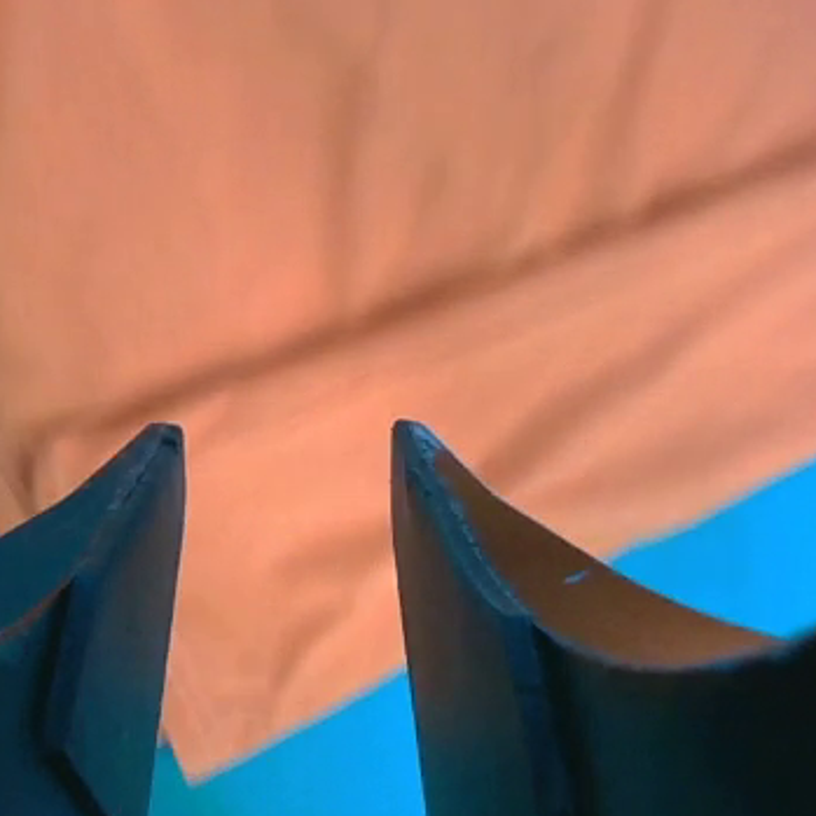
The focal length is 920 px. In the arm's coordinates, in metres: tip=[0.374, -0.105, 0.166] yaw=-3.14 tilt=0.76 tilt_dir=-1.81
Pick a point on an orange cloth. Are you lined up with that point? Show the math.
Orange cloth: at (550, 115)
Going straight down, the gripper lands at: (193, 330)
Offset right in the image ≈ 0.116 m
Offset up in the image ≈ 0.066 m
Image right, in the arm's axes = (cos(yaw), sin(yaw)) = (cos(-3.14), sin(-3.14)) = (-1.000, -0.002)
Image up, in the arm's axes = (-sin(yaw), cos(yaw)) = (0.002, -1.000)
Move = offset right × image right + offset up × image up = 0.116 × (-1.000, -0.002) + 0.066 × (0.002, -1.000) = (-0.116, -0.066) m
Goal = tip + move = (0.374, -0.105) + (-0.116, -0.066) = (0.258, -0.171) m
Length of the move = √((-0.116)² + (-0.066)²) = 0.133 m
Lined up (within 0.02 m)? 0.133 ≥ 0.02, so no
